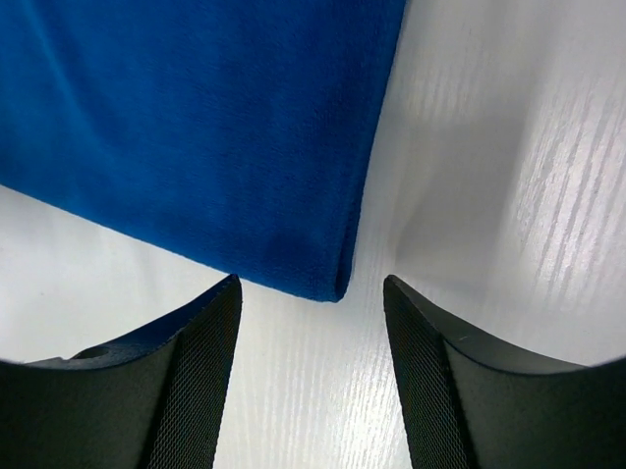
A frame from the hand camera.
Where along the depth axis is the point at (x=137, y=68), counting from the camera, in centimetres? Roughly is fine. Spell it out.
seventeen centimetres
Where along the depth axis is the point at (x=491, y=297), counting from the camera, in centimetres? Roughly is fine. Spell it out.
fifteen centimetres
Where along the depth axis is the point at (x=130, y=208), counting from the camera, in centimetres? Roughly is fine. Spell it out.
twenty-one centimetres
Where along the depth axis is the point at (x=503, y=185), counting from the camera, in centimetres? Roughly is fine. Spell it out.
thirteen centimetres
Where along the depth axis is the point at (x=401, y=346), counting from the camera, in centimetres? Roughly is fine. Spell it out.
twelve centimetres
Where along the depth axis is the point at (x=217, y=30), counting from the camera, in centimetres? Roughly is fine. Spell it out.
fifteen centimetres
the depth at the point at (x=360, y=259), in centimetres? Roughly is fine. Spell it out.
sixteen centimetres
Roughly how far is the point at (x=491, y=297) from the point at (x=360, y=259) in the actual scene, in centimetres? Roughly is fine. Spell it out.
five centimetres
